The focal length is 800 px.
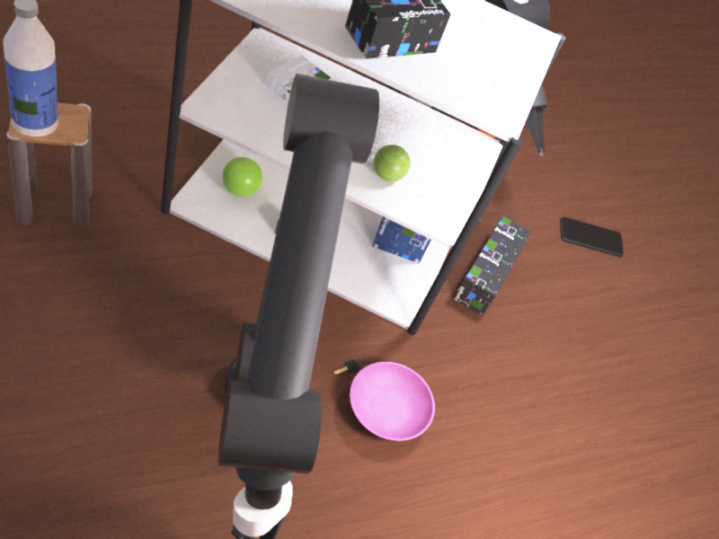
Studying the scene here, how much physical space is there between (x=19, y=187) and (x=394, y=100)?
0.663 meters

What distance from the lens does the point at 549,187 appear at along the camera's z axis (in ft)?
5.928

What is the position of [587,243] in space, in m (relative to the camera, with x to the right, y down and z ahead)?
(0.488, -0.055, 1.712)

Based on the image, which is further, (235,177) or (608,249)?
(608,249)

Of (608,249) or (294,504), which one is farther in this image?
(608,249)

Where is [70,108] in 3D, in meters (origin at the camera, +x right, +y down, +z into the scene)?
(-0.471, -0.263, 1.303)

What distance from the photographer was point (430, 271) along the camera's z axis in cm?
155.0

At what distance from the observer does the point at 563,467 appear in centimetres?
136.8

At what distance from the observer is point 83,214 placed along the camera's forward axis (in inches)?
54.67

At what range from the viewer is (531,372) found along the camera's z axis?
147.5 cm

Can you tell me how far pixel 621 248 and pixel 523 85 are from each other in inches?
26.84

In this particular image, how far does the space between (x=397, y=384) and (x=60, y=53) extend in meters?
0.994

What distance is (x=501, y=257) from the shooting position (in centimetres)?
153.8

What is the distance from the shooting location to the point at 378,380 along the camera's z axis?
4.489ft

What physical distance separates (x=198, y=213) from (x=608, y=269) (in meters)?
0.857

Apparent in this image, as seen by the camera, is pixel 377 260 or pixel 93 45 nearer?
pixel 377 260

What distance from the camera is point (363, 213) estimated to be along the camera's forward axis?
1600 mm
